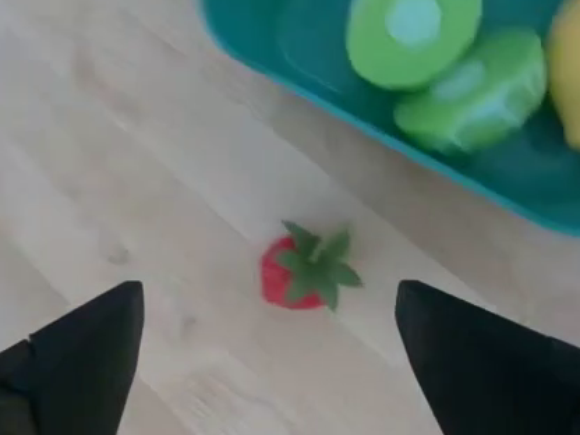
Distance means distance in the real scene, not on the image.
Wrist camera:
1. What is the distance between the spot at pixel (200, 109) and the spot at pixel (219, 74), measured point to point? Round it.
Best guess: 2 cm.
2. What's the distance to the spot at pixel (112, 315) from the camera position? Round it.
Somewhere near 8 cm.
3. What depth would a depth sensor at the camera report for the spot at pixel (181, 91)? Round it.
Depth: 21 cm.
